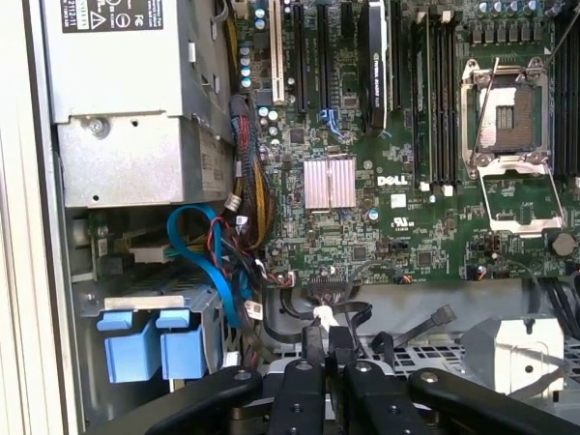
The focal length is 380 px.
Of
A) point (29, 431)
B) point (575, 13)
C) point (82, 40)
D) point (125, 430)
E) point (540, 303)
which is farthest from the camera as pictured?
point (29, 431)

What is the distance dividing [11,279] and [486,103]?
0.469 metres

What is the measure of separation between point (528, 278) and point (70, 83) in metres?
0.388

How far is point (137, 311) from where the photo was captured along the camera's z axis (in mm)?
211

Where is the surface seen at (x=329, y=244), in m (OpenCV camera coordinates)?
(0.035, 0.024, 0.338)

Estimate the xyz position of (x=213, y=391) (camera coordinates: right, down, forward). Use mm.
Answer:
(-20, 46, 101)

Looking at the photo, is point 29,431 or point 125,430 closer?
point 125,430

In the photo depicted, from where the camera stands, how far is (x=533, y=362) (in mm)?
259

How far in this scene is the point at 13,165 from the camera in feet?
1.184

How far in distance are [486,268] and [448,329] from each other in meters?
0.068

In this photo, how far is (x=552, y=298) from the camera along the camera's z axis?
350mm

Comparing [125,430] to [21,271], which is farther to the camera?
[21,271]

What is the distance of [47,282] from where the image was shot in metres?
0.195

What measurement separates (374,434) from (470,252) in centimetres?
29.2

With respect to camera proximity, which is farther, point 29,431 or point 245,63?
point 29,431

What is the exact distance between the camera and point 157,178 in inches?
7.61

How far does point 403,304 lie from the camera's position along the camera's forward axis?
354 mm

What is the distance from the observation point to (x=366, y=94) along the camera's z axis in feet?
0.905

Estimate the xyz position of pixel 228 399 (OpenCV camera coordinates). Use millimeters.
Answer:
(-16, 49, 101)

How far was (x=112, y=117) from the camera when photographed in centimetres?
19.2

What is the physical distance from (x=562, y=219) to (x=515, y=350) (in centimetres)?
11.7

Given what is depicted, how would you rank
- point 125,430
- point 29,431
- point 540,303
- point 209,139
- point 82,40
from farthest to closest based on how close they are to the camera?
1. point 29,431
2. point 540,303
3. point 209,139
4. point 82,40
5. point 125,430

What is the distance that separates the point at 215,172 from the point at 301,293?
0.468ft
